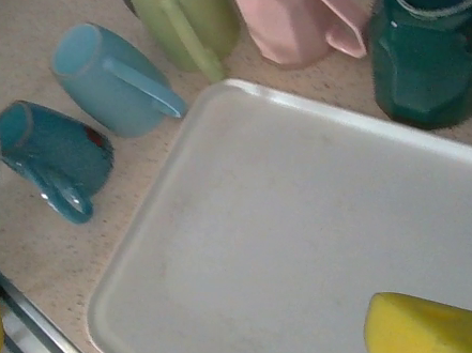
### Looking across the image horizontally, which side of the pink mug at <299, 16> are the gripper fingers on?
left

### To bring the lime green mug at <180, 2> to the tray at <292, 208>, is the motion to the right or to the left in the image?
right

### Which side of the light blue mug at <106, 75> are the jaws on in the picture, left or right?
right

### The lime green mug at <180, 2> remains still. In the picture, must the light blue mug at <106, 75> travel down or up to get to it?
up

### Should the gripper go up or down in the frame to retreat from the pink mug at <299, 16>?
down

